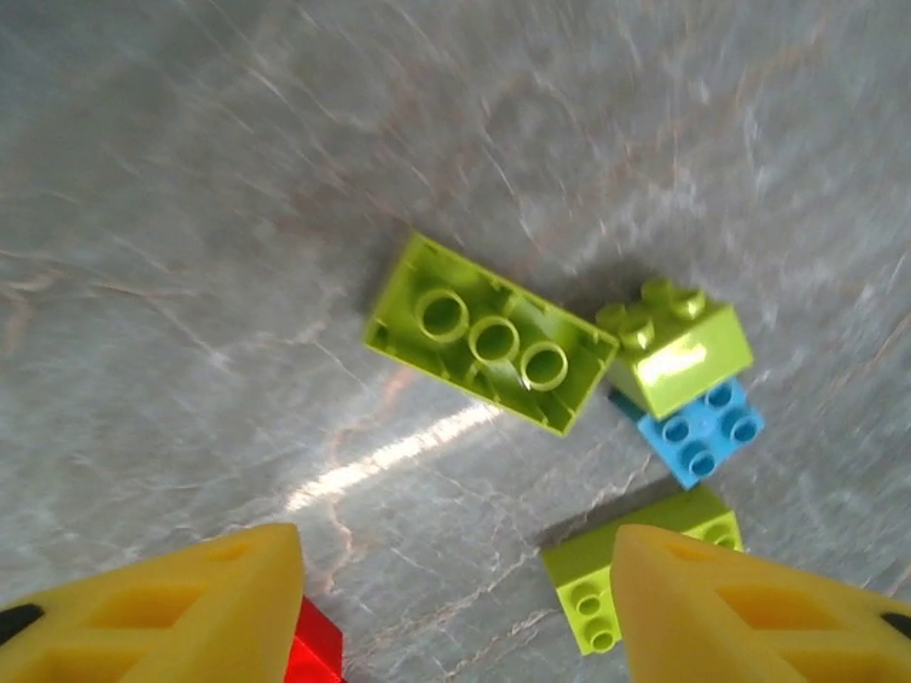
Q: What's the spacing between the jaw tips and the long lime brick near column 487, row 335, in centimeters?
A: About 7.1 cm straight-line.
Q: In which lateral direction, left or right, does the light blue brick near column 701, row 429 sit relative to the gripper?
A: Hmm, right.
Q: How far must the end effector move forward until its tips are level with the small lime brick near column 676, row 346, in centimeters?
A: 6.3 cm.
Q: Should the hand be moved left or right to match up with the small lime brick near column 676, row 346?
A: From what I can see, right.
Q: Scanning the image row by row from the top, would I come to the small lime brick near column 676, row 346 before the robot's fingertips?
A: Yes.
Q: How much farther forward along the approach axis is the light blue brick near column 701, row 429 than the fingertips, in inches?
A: Close to 2.8 in.
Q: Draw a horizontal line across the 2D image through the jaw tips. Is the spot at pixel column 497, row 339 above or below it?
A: The spot at pixel column 497, row 339 appears above the jaw tips in the 2D image.
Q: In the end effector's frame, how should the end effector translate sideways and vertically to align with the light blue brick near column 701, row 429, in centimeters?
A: Go 7.4 cm right and 2.5 cm down.
